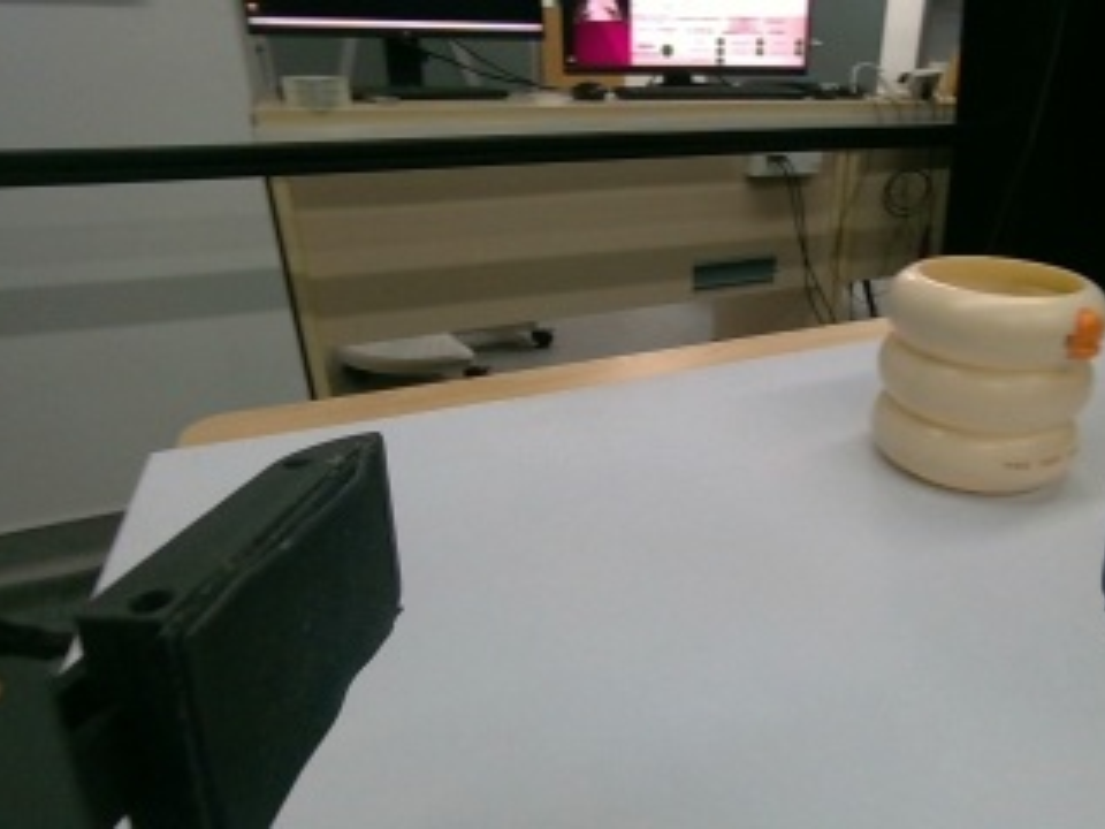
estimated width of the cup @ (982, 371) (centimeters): 9.6
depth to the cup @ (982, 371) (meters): 0.343
